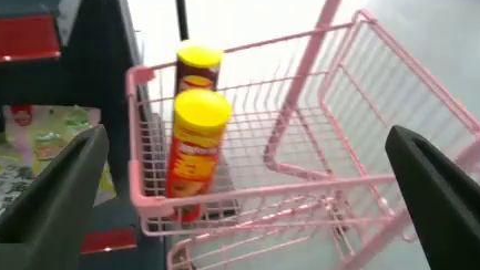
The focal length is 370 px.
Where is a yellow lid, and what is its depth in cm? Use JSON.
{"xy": [197, 55], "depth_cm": 52.1}
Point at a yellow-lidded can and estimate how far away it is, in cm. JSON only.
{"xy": [202, 106], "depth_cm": 43.0}
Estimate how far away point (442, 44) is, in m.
2.080
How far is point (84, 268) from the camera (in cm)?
101.8
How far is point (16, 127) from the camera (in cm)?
62.3
